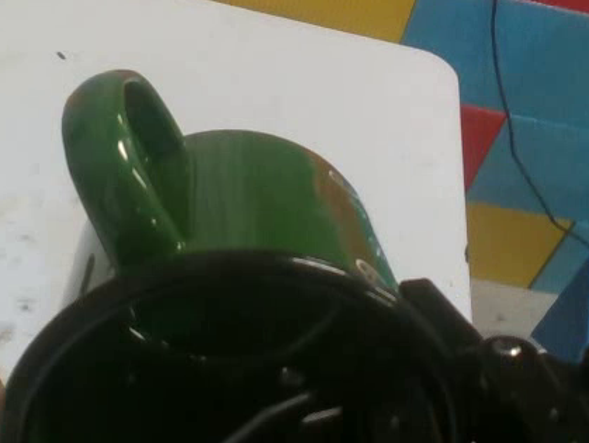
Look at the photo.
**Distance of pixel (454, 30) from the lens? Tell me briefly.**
Maybe 92.2 centimetres.

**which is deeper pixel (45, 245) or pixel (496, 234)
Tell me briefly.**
My answer is pixel (496, 234).

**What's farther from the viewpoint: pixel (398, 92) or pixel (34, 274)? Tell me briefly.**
Pixel (398, 92), by depth.

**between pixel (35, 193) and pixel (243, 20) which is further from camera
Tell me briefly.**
Farther: pixel (243, 20)

